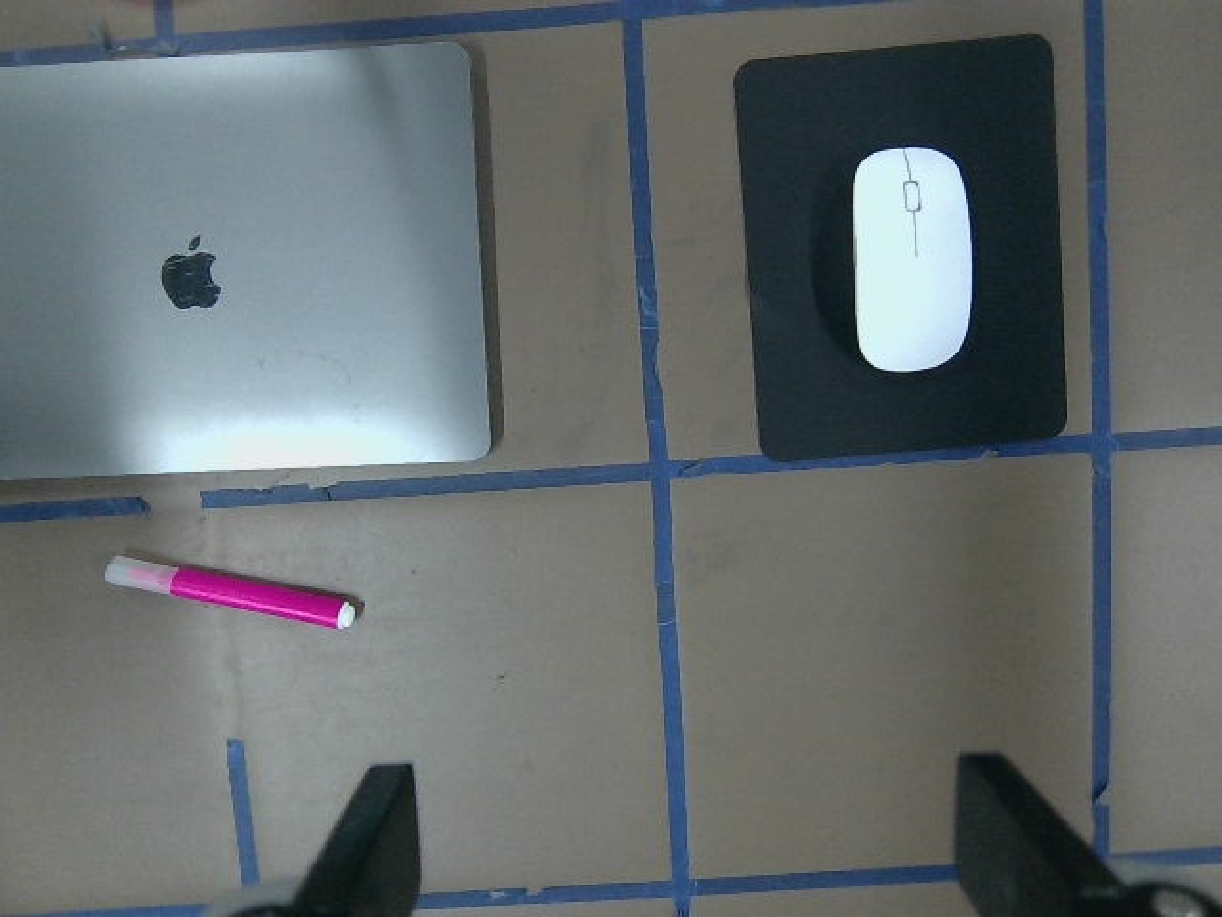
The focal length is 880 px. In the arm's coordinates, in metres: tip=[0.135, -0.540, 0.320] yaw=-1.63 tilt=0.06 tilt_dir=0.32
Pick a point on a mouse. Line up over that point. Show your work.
Mouse: at (909, 195)
Where the gripper would land: (652, 539)
Offset right in the picture ≈ 0.132 m
Offset up in the picture ≈ 0.176 m
Picture right, in the arm's axes = (cos(yaw), sin(yaw)) = (cos(-1.63), sin(-1.63)) = (-0.059, -0.998)
Picture up, in the arm's axes = (-sin(yaw), cos(yaw)) = (0.998, -0.059)
Move = offset right × picture right + offset up × picture up = 0.132 × (-0.059, -0.998) + 0.176 × (0.998, -0.059) = (0.168, -0.142) m
New position = tip + move = (0.135, -0.540) + (0.168, -0.142) = (0.303, -0.682) m
Distance to move = √(0.168² + (-0.142)²) = 0.220 m
Lined up before the move (within 0.02 m)? 0.220 ≥ 0.02, so no
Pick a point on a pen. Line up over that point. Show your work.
Pen: at (243, 593)
Where the gripper would land: (652, 539)
Offset right in the picture ≈ -0.224 m
Offset up in the picture ≈ -0.024 m
Picture right, in the arm's axes = (cos(yaw), sin(yaw)) = (cos(-1.63), sin(-1.63)) = (-0.059, -0.998)
Picture up, in the arm's axes = (-sin(yaw), cos(yaw)) = (0.998, -0.059)
Move = offset right × picture right + offset up × picture up = -0.224 × (-0.059, -0.998) + (-0.024) × (0.998, -0.059) = (-0.011, 0.225) m
New position = tip + move = (0.135, -0.540) + (-0.011, 0.225) = (0.124, -0.315) m
Distance to move = √((-0.011)² + 0.225²) = 0.225 m
Lined up before the move (within 0.02 m)? 0.225 ≥ 0.02, so no
